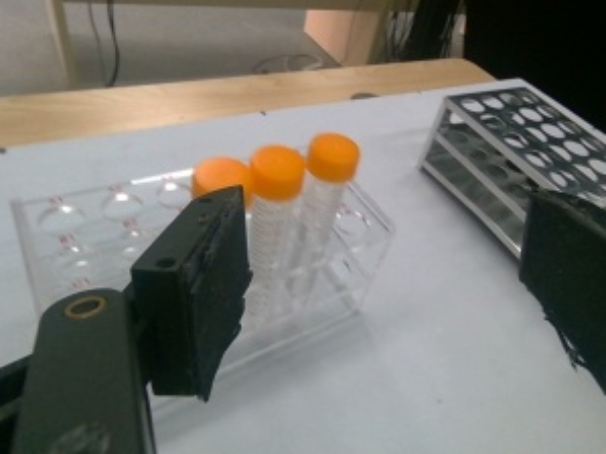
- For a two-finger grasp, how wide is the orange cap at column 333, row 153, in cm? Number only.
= 1.9
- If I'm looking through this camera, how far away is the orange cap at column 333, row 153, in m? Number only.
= 0.174
